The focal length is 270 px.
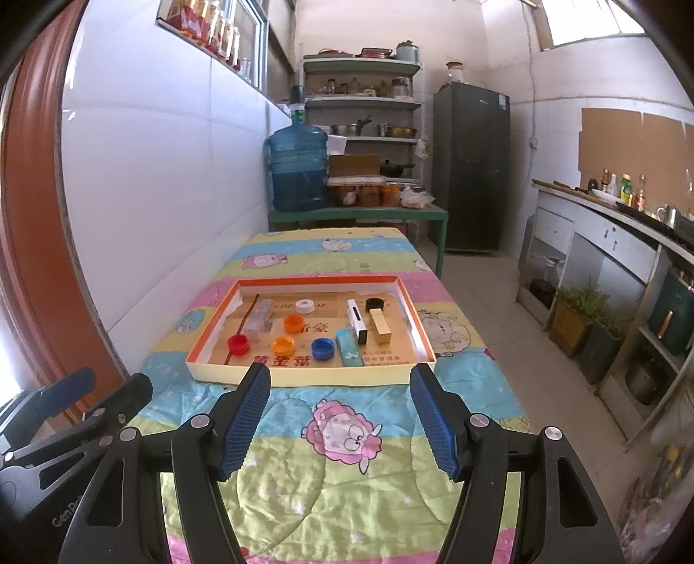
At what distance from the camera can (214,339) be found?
1.182 feet

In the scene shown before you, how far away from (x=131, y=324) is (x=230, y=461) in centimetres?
36.3

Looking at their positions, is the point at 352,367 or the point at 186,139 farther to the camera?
the point at 186,139

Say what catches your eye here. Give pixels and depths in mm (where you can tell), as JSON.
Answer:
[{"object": "black cap", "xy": [374, 303], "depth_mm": 442}, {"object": "table", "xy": [348, 486], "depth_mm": 191}, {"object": "dark fridge", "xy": [471, 173], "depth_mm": 1796}, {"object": "white box", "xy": [357, 320], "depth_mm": 369}, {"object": "kitchen counter", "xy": [607, 229]}, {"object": "blue water jug", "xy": [299, 171]}]

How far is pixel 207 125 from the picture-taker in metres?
0.492

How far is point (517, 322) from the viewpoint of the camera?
1267 mm

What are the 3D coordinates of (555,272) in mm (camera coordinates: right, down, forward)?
(1219, -140, 1163)

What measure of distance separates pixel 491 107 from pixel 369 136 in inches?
43.57

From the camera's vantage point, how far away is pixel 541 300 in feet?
4.029

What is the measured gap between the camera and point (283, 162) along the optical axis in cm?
105.1

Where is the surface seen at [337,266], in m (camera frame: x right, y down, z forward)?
(-0.011, -0.068, 0.599)

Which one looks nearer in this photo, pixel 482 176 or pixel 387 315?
pixel 387 315

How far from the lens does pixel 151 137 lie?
303 mm

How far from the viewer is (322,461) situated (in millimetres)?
215

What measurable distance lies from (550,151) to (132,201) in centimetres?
240.2

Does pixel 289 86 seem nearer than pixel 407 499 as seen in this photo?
No

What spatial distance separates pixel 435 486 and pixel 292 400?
0.577 feet

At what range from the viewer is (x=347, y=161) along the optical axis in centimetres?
115.2
